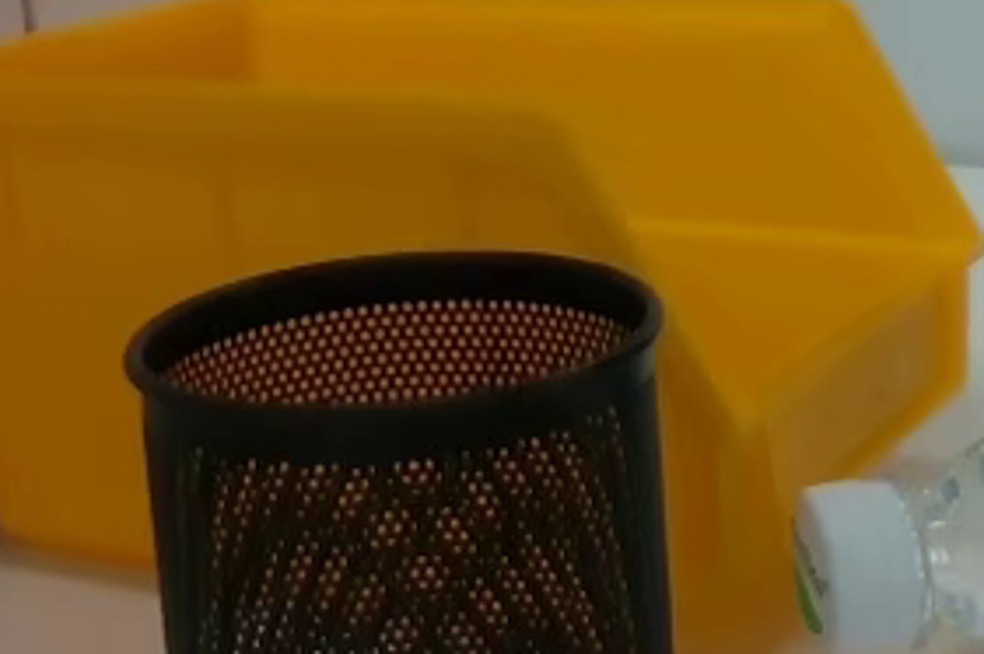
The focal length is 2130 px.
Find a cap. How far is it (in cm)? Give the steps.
Location: (859, 575)
Opposite edges: (861, 484), (861, 652)
Size in pixels = 652 - 484 = 168 px
Real size ≈ 3.0 cm
Depth = focal length · real size / size in pixels = 2130 · 3.0 / 168 = 38.0 cm
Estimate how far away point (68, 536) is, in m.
0.50
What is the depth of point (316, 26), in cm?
57.7
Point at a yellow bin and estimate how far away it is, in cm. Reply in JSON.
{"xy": [730, 148], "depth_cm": 51.5}
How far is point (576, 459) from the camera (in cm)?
30.0
